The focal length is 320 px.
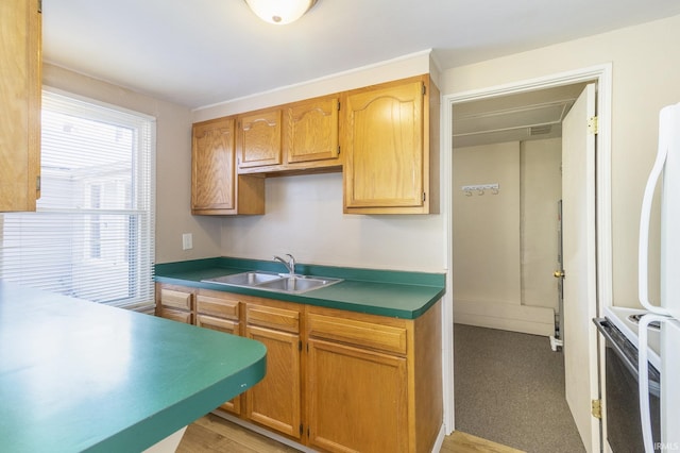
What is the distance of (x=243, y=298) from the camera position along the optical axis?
2059 mm

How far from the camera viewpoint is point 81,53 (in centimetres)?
191

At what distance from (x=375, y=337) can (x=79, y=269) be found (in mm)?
2017

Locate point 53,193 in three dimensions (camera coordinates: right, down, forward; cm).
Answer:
(-179, -21, 203)

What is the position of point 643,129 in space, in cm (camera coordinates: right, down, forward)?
(150, -48, 161)

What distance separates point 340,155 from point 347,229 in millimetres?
576

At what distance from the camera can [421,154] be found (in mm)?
1818

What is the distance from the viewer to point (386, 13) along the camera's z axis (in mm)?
1524

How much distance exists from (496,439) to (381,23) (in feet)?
8.05

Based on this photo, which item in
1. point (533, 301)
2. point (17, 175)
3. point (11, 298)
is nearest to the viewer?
point (17, 175)

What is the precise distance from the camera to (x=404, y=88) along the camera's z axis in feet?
6.15

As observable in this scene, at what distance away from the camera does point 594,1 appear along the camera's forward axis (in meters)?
1.45

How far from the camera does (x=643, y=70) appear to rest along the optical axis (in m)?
1.62

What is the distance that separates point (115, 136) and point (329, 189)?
5.28 feet

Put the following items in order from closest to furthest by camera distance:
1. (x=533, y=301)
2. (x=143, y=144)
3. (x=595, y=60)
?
(x=595, y=60) → (x=143, y=144) → (x=533, y=301)

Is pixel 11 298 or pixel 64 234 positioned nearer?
pixel 11 298

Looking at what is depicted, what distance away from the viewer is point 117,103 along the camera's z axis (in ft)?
7.70

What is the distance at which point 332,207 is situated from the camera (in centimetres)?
247

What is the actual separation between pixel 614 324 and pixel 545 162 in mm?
2982

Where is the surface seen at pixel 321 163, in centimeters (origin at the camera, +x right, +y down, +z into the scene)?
(-12, -42, 215)

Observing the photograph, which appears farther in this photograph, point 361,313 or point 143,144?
point 143,144

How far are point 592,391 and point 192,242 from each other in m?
2.97

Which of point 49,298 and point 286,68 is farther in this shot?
point 286,68
